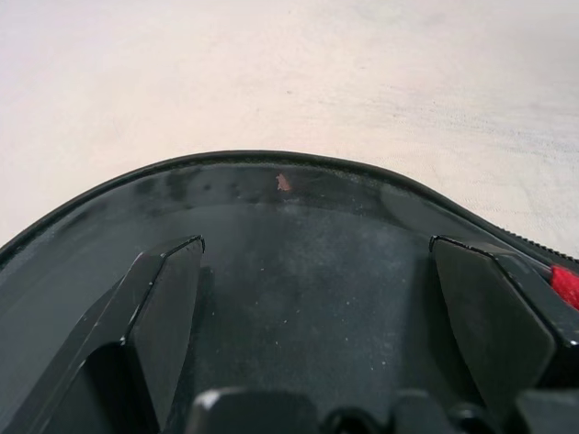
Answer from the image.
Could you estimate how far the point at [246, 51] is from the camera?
9.3 inches
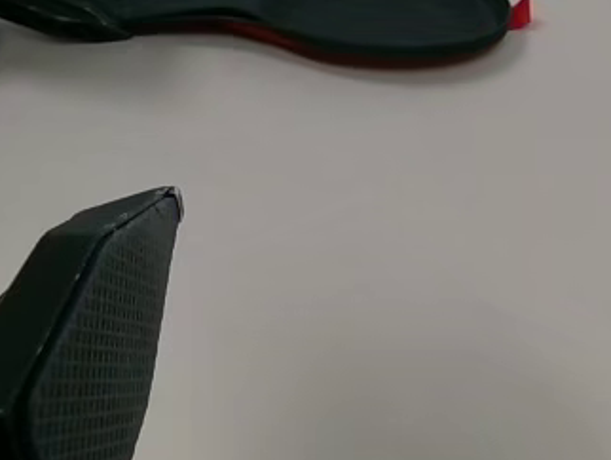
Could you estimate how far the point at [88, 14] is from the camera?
16.2 inches
